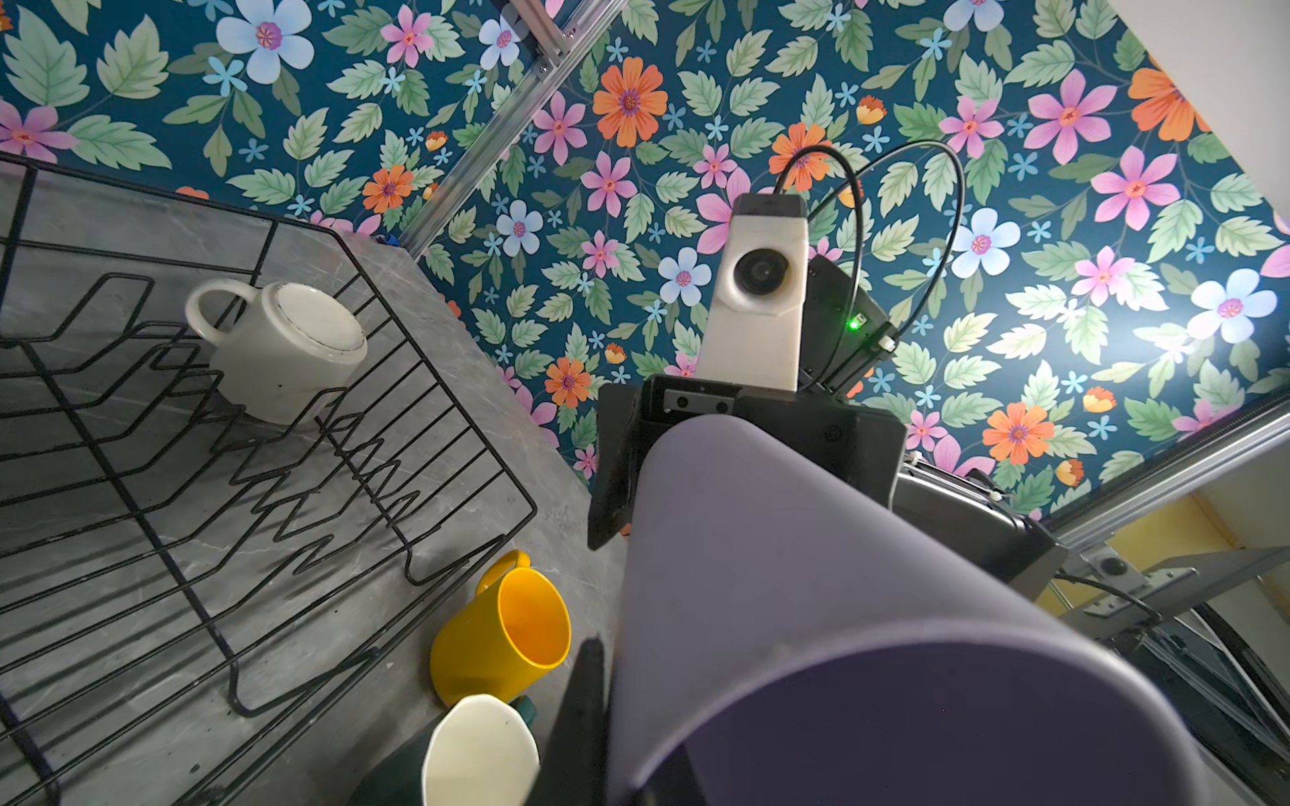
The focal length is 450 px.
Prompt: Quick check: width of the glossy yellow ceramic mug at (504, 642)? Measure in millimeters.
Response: roughly 78 mm

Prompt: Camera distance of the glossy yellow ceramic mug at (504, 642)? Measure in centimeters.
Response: roughly 33.7 cm

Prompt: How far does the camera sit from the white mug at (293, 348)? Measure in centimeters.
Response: roughly 33.6 cm

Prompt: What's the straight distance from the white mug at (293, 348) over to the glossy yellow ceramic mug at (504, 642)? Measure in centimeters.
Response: roughly 25.9 cm

